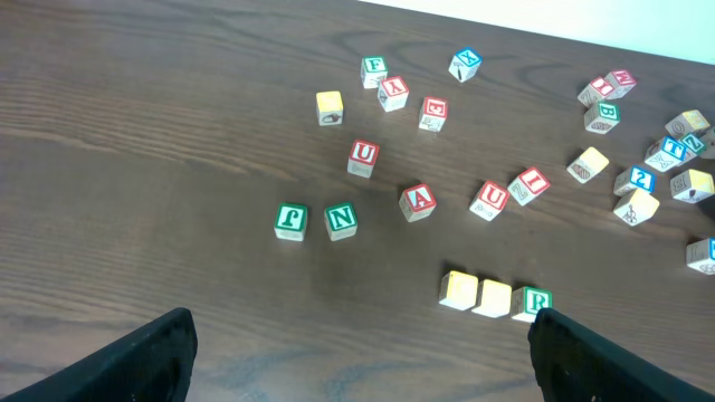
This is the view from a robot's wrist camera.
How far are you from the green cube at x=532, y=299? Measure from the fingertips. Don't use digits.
Thirty-four centimetres
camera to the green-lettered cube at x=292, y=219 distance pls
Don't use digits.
Thirty-eight centimetres
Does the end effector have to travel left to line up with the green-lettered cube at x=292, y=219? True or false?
True
